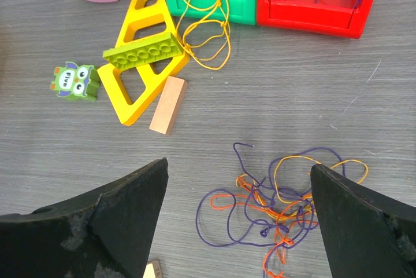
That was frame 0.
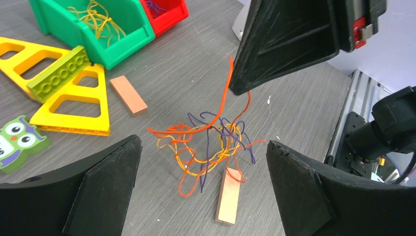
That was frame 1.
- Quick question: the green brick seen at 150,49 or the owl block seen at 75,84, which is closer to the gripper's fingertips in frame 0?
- The green brick
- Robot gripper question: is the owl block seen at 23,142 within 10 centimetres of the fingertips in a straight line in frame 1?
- No
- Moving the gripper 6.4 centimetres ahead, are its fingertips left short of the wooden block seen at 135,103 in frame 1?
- Yes
